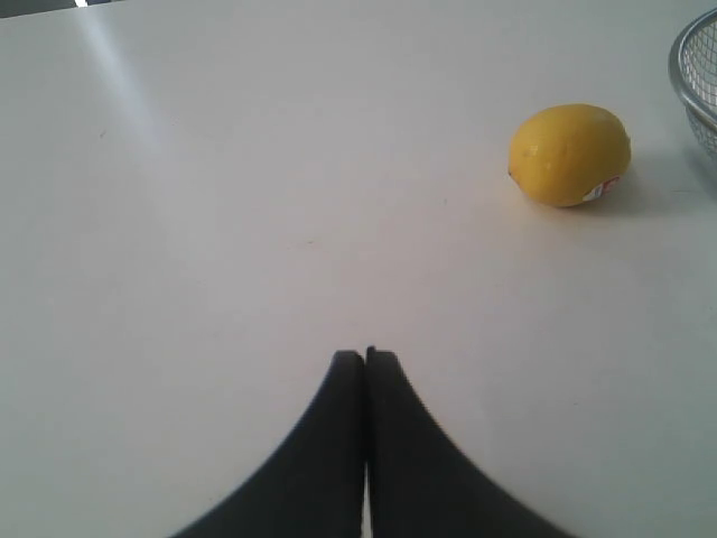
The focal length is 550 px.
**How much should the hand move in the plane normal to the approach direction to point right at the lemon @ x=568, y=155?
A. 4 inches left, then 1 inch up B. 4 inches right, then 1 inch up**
B. 4 inches right, then 1 inch up

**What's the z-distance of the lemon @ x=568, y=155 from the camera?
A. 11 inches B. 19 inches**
A. 11 inches

